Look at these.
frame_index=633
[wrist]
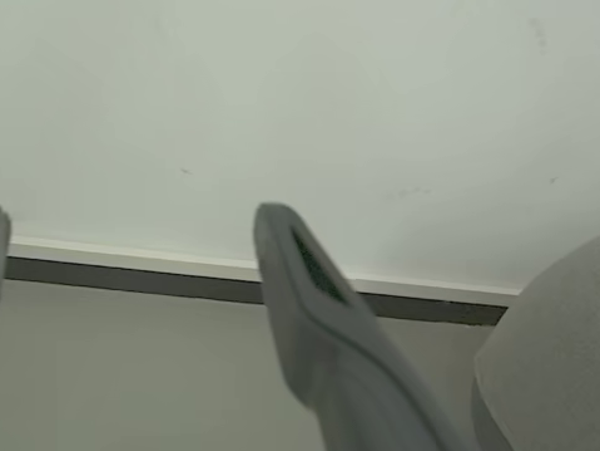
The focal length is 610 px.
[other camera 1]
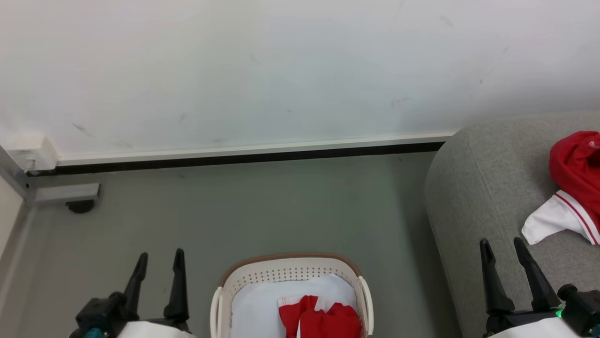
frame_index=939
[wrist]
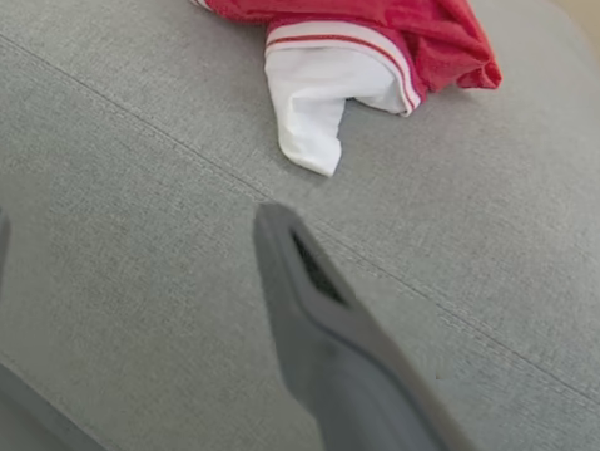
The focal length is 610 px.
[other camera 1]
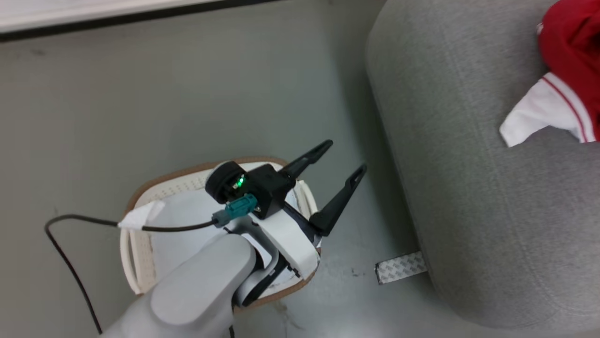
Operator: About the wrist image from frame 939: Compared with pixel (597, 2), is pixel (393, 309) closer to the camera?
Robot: Yes
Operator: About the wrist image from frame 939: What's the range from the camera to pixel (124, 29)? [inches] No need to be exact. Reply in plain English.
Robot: Pixel (124, 29) lies at roughly 15 inches from the camera.
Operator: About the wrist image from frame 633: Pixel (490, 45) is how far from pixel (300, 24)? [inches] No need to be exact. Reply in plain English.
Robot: From pixel (300, 24) to pixel (490, 45) it is 9 inches.
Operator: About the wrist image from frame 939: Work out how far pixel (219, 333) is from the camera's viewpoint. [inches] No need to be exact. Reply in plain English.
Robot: The distance between the lens and pixel (219, 333) is 14 inches.
